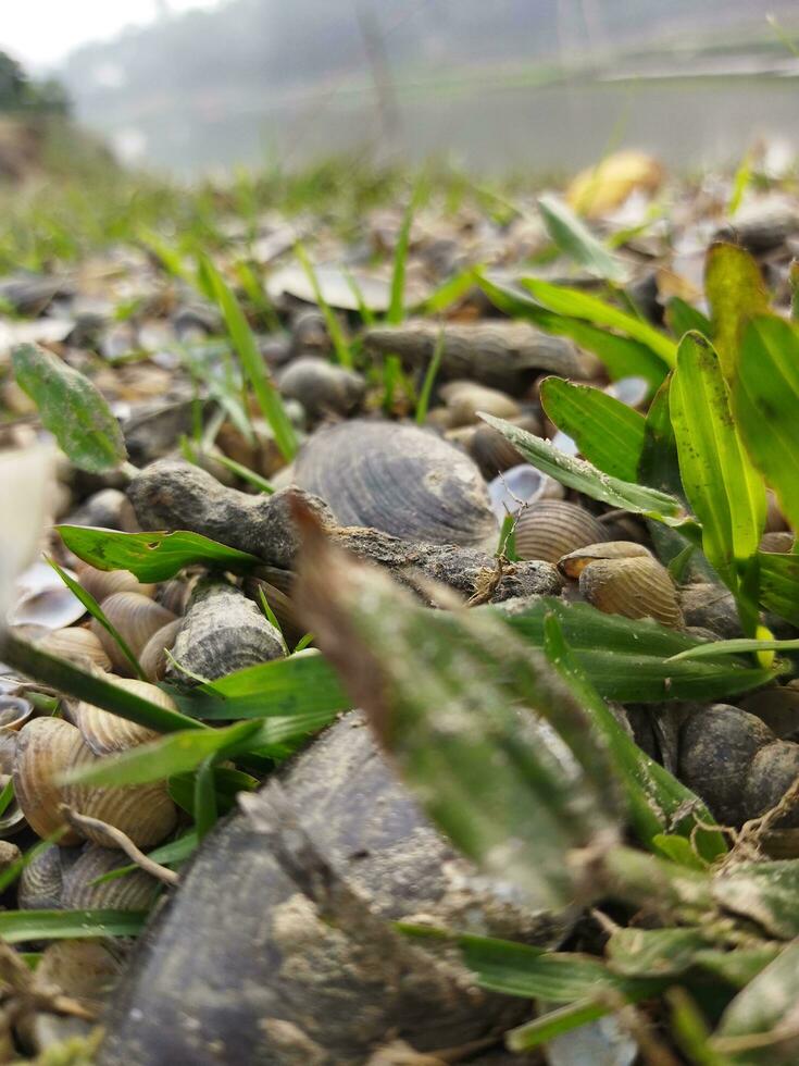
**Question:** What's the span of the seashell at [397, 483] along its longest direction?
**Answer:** 4.3 cm.

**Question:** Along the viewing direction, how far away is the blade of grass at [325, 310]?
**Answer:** 38.4 cm, roughly.

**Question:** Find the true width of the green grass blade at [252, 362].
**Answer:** Just about 0.5 cm.

